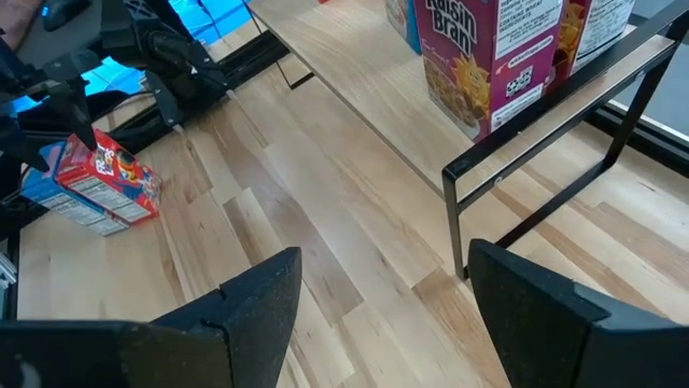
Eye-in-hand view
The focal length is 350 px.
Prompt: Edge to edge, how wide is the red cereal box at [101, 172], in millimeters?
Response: About 79 mm

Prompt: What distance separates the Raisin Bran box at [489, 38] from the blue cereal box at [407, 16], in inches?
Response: About 5.8 in

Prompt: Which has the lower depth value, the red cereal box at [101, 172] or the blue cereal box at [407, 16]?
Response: The blue cereal box

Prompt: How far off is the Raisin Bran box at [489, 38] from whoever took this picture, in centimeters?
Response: About 16.0 cm

